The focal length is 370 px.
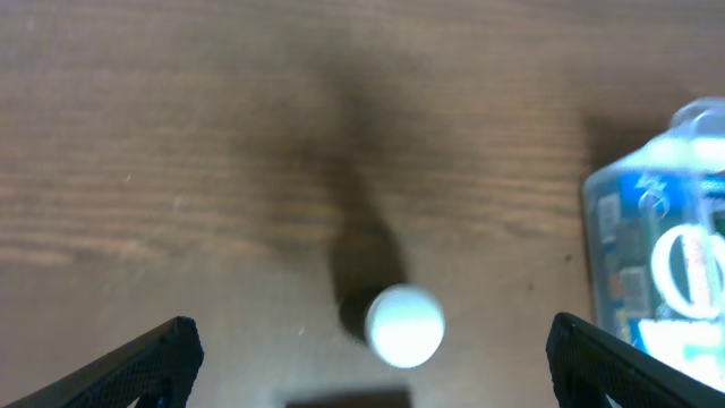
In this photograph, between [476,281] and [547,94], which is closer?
[476,281]

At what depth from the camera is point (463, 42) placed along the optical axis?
31.4cm

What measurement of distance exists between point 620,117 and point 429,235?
0.202 meters

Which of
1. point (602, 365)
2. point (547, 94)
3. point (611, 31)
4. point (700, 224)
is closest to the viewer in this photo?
point (602, 365)

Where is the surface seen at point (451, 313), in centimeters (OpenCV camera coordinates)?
(6.2, 7.7, 26.1)

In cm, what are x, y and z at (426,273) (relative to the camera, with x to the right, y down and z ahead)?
(4.5, 5.0, 26.5)

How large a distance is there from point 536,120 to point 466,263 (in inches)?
5.35

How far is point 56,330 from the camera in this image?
0.760ft

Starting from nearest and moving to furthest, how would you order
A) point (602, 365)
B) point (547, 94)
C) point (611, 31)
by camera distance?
point (602, 365) < point (547, 94) < point (611, 31)

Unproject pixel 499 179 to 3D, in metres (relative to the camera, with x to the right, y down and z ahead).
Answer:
(0.105, -0.019, 0.288)

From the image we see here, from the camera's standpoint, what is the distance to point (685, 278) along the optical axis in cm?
22.7

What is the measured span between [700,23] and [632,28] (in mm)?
72

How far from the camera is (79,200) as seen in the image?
25.1cm

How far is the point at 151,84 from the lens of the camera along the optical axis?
0.904ft

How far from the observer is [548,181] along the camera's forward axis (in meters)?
0.292

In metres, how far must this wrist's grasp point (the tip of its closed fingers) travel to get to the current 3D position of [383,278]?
0.168

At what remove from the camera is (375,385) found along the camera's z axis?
24.5cm

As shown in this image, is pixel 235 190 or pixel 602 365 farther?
pixel 235 190

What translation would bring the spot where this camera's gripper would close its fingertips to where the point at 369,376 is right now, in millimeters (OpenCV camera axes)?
(4, 82, 150)

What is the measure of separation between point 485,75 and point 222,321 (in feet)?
0.913

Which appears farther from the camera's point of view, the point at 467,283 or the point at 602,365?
the point at 467,283

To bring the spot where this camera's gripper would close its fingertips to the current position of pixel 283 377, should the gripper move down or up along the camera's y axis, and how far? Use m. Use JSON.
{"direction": "down", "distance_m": 0.080}

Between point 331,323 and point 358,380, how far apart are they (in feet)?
0.135

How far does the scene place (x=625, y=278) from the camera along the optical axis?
0.810ft

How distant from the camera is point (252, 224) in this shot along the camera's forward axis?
26.0 centimetres

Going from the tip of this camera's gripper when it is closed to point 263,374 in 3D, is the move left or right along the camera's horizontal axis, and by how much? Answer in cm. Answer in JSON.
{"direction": "left", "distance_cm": 6.5}

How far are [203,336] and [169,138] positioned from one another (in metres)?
0.142
